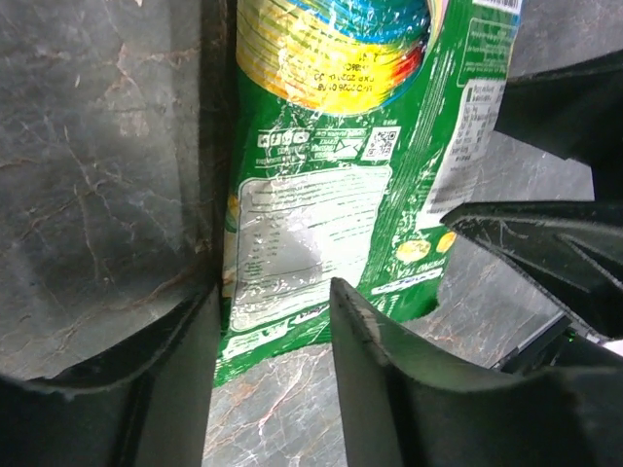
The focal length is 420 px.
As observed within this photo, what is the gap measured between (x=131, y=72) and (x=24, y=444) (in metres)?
0.10

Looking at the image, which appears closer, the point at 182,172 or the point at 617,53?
the point at 182,172

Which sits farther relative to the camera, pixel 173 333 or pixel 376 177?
pixel 376 177

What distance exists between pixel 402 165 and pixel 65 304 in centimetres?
11.7

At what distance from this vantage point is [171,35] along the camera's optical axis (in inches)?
4.27

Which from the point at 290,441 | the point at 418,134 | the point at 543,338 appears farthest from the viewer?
the point at 543,338

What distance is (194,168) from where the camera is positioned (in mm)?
127

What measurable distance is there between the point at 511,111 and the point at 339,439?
20.1 cm

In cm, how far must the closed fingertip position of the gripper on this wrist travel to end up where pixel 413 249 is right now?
6.7

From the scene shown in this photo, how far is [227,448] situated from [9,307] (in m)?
0.12

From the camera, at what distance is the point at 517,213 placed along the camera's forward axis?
0.493 ft

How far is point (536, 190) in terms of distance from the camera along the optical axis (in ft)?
0.97

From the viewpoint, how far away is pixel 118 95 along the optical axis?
0.10 meters

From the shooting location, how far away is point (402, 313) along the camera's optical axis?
0.695 ft

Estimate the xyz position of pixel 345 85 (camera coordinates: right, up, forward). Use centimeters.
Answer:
(0.9, 4.1, 11.8)

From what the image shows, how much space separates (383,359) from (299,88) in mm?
72

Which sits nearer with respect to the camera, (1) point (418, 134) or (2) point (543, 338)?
(1) point (418, 134)

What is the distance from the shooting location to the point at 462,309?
0.29 meters

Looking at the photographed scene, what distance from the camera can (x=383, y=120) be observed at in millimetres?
132

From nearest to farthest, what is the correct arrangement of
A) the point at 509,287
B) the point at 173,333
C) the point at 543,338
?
the point at 173,333 → the point at 509,287 → the point at 543,338

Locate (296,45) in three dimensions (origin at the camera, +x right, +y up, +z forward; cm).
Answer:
(-0.4, 4.7, 10.5)

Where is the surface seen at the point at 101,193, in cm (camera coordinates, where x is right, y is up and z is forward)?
(-5.8, 1.1, 11.2)

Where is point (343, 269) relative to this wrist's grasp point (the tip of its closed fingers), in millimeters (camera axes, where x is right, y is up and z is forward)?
(26, 5, 13)

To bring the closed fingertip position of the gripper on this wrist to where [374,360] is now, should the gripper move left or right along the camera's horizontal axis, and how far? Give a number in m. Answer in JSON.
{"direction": "right", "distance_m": 0.025}

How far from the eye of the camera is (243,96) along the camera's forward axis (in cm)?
11.1

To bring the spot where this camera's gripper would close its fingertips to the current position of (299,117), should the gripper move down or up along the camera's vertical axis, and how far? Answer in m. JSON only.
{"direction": "up", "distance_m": 0.051}
